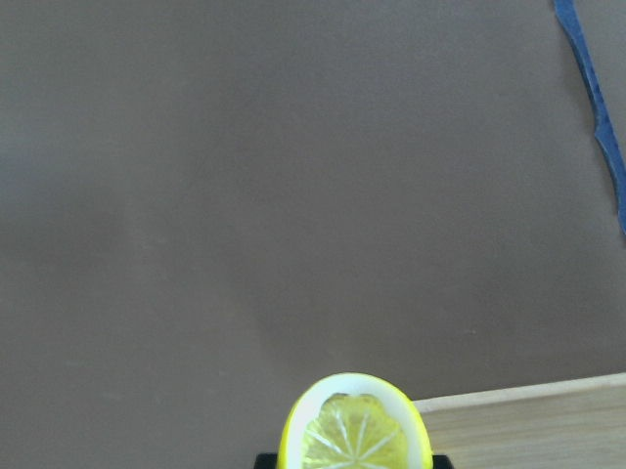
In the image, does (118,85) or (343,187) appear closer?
(343,187)

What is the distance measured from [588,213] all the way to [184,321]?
0.758 feet

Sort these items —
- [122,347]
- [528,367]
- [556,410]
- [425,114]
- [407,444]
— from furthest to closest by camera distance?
1. [122,347]
2. [425,114]
3. [528,367]
4. [556,410]
5. [407,444]

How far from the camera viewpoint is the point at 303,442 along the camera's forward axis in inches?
5.45

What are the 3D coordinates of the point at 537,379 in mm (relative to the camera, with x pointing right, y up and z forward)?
(114, -75, 230)

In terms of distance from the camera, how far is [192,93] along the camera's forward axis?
284 mm

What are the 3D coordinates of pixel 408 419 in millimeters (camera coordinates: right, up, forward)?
(29, -57, 137)

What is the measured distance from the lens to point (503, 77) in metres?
0.25

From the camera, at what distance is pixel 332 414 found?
0.466 feet

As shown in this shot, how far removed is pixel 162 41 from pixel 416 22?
0.16 metres

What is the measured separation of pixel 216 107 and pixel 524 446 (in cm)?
24.8

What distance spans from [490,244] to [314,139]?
0.12m

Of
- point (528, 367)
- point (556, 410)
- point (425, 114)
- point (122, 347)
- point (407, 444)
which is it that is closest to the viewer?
point (407, 444)

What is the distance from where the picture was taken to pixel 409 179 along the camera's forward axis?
0.830 ft

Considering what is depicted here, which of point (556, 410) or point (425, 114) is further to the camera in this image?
point (425, 114)

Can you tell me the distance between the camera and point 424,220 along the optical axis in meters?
0.25

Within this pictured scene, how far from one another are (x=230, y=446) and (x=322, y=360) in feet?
0.24

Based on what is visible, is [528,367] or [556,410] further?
[528,367]

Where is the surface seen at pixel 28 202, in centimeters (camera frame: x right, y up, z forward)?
(-18.9, 2.0, 30.0)

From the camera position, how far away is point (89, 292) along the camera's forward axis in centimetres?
28.4

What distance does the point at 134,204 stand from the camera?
0.933ft

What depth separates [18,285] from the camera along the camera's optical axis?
0.968ft

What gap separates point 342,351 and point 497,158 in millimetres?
135
